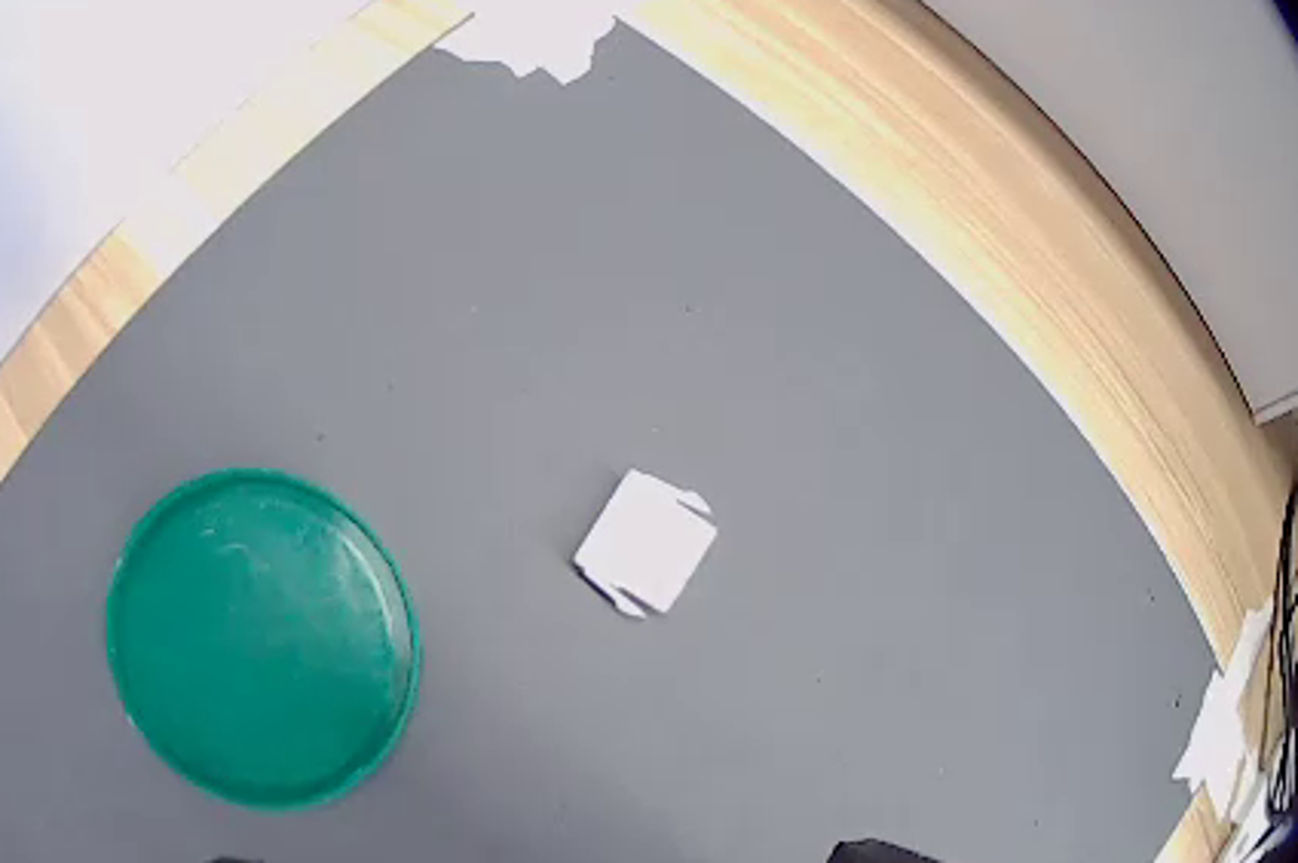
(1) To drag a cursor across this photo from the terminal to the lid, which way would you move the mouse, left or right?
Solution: Left.
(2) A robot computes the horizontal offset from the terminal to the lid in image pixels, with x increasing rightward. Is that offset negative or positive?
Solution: Negative.
